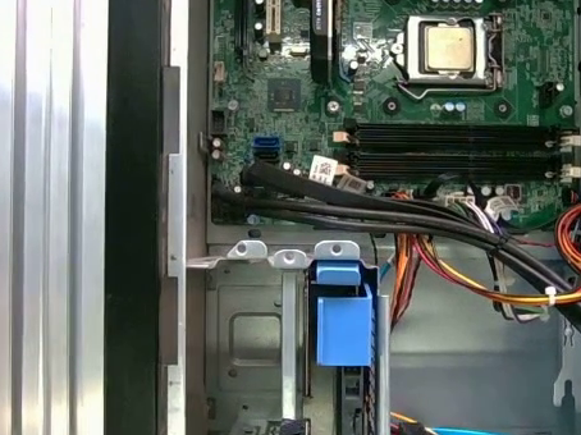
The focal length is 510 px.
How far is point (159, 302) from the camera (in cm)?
17.6
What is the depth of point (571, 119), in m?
0.338
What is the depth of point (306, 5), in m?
0.331
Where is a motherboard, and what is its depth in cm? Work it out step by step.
Position in the image: (389, 59)
Edge pixels: (211, 76), (573, 76)
Apparent size = 573 - 211 = 362 px
Physical size ≈ 24.3 cm
Distance = focal length × physical size / apparent size = 510 × 24.3 / 362 = 34.2 cm
